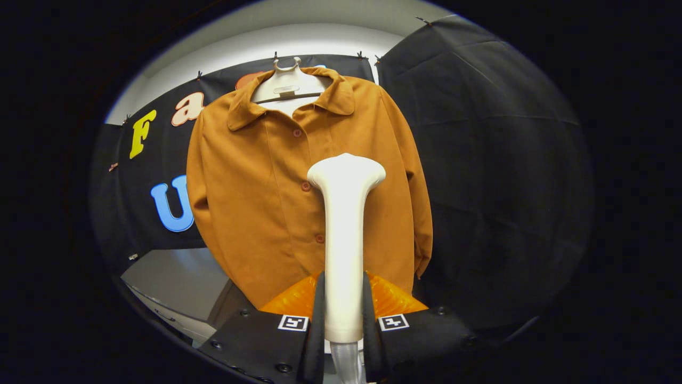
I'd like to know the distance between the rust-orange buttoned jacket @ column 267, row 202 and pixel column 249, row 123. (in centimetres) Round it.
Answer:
16 cm.
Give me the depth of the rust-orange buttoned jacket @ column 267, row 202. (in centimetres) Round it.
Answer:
26 cm.
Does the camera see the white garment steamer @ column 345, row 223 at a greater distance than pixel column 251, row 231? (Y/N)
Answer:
N.
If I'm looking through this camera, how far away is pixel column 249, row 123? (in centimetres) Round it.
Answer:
23 cm.
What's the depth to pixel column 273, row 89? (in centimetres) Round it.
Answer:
25 cm.
